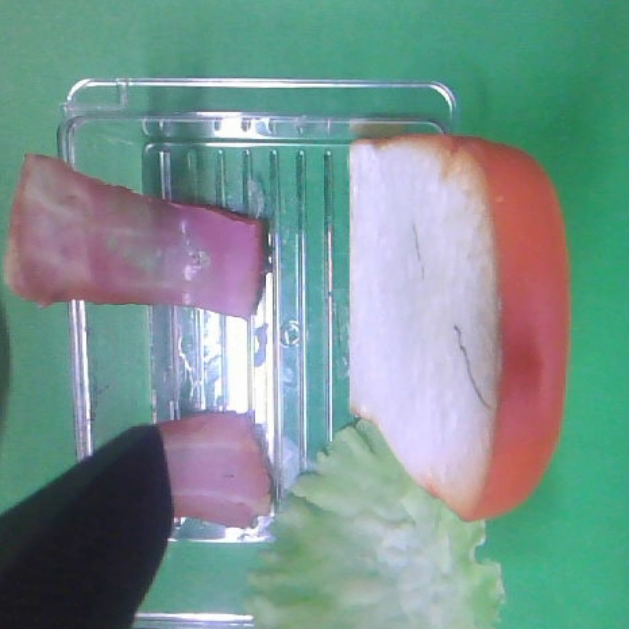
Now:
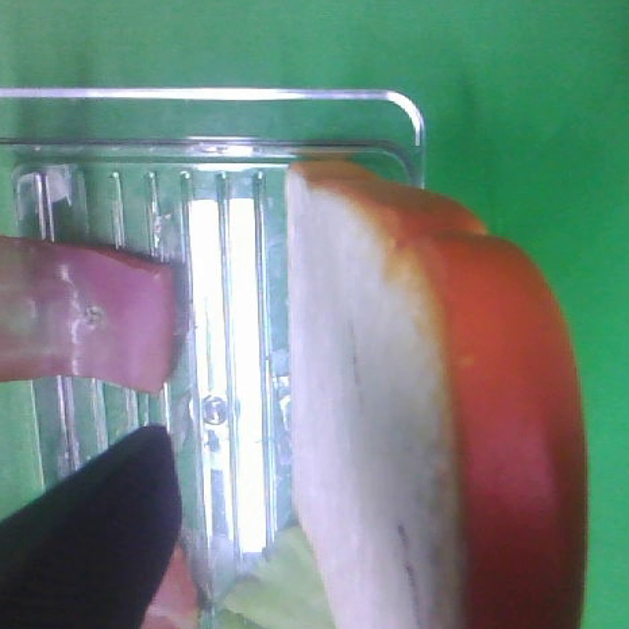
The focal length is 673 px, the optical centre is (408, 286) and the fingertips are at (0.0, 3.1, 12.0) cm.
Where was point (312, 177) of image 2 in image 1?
[378, 140]
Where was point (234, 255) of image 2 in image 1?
[308, 214]
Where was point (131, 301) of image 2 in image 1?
[230, 247]
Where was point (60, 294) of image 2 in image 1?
[175, 242]
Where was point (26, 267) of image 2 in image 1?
[153, 219]
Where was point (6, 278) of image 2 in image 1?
[138, 226]
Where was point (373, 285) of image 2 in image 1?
[433, 187]
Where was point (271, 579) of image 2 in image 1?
[330, 469]
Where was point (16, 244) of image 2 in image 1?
[147, 201]
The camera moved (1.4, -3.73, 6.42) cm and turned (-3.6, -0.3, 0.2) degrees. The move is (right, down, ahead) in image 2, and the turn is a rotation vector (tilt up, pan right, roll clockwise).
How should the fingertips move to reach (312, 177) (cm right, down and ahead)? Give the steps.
In image 1: (378, 140)
Lens distortion: small
With the camera's turn undone = (378, 140) rotated by (3.6, 0.3, -0.2) degrees = (380, 95)
Shift in y = 95 − 177 = -82 px
Pixels from centre = 95 − 286 = -191 px
Depth = (focal length × move down − pixels from centre × move ahead) ÷ shift = (673 × (-3.73) − (-191) × 6.42) ÷ (-82) = (-2510.29 − (-1226.22)) ÷ (-82) = -1284.07 ÷ (-82) = 15.7 cm
Right of the camera = (x − centre x) × depth ÷ focal length = (312 − 408) × 15.7 ÷ 673 = -2.2 cm
Down from the camera = (y − centre y) × depth ÷ focal length = (177 − 286) × 15.7 ÷ 673 = -2.5 cm
Offset = (right, down, depth) − fingertips = (-2.2, -2.5, 15.7) − (0.0, 3.1, 12.0) = (-2.2, -5.6, 3.7) cm
If I closed now, would that point be between the fingertips? no
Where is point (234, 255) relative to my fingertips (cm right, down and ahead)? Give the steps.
In image 1: (308, 214)
Lens distortion: small
With the camera's turn undone = (308, 214) rotated by (3.6, 0.3, -0.2) degrees = (310, 171)
Shift in y = 171 − 255 = -84 px
Pixels from centre = 171 − 286 = -115 px
Depth = (focal length × move down − pixels from centre × move ahead) ÷ shift = (673 × (-3.73) − (-115) × 6.42) ÷ (-84) = (-2510.29 − (-738.3)) ÷ (-84) = -1771.99 ÷ (-84) = 21.1 cm
Right of the camera = (x − centre x) × depth ÷ focal length = (234 − 408) × 21.1 ÷ 673 = -5.5 cm
Down from the camera = (y − centre y) × depth ÷ focal length = (255 − 286) × 21.1 ÷ 673 = -1.0 cm
Offset = (right, down, depth) − fingertips = (-5.5, -1.0, 21.1) − (0.0, 3.1, 12.0) = (-5.5, -4.1, 9.1) cm
If I closed now, would that point be between the fingertips? no
